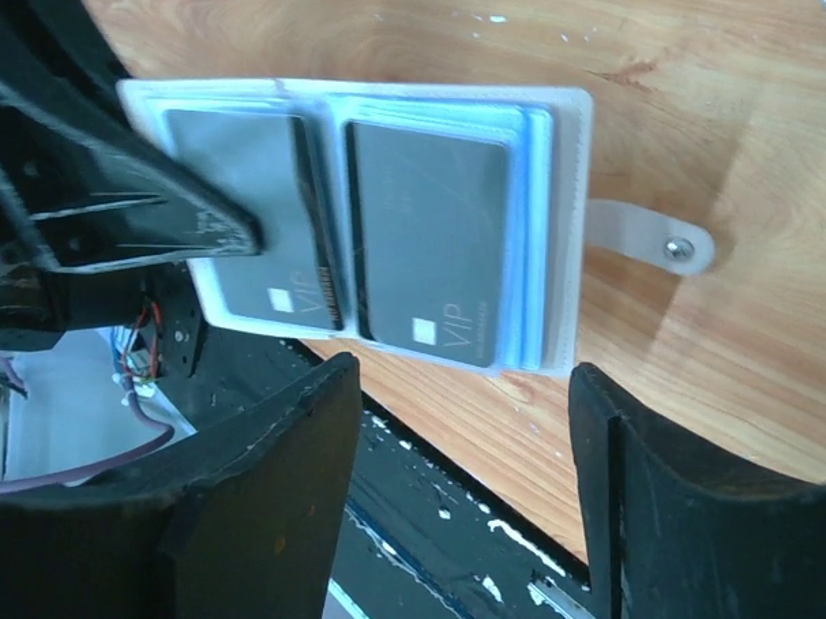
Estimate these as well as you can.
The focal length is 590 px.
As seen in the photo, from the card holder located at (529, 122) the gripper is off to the left.
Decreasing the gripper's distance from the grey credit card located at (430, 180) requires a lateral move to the left.
